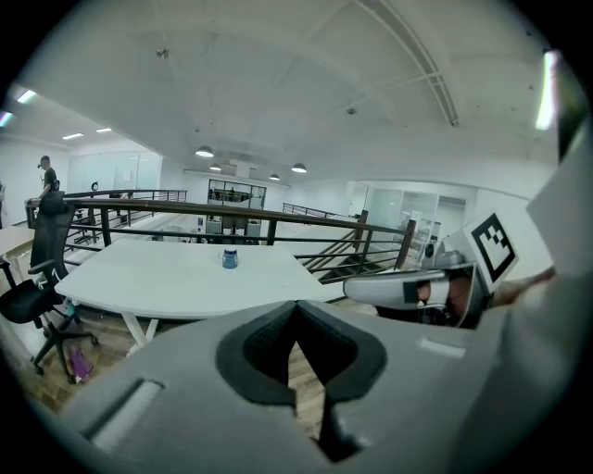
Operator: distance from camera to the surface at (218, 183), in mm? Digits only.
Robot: 6163
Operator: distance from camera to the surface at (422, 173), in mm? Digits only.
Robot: 3158
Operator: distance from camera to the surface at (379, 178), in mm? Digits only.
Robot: 4181
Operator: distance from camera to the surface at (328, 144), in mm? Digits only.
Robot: 4049
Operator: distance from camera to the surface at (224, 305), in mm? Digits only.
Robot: 423
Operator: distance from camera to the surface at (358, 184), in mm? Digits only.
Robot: 5039
